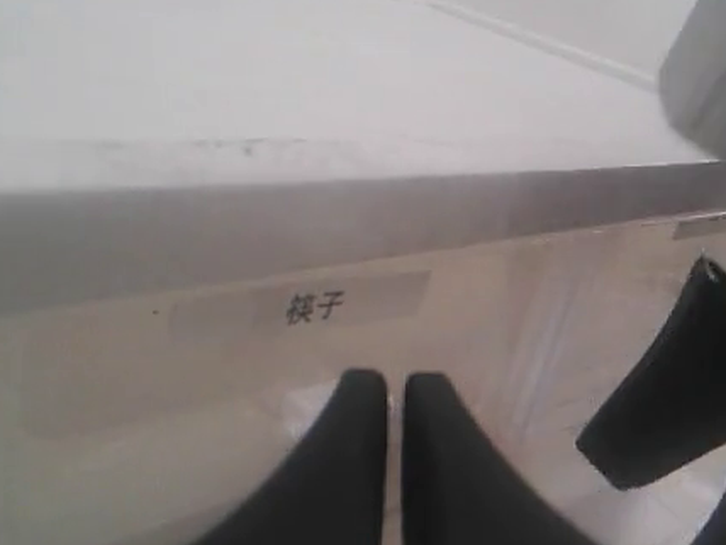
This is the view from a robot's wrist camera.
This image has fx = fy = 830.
distance the spot at (362, 387) and the spot at (616, 4)
a: 96.6 cm
b: 47.2 cm
c: 33.0 cm
d: 67.5 cm
Answer: d
distance the spot at (343, 427) and the spot at (360, 398)
Answer: 0.9 cm
What is the depth value of the spot at (362, 387)?
a: 23.4 cm
b: 11.0 cm
Answer: b
Could you check which is nearer to the camera, the spot at (343, 427) or the spot at (597, 41)?
a: the spot at (597, 41)
b: the spot at (343, 427)
Answer: b
Do you think the spot at (616, 4) or the spot at (360, 398) is closer to the camera?
a: the spot at (360, 398)
b: the spot at (616, 4)
Answer: a
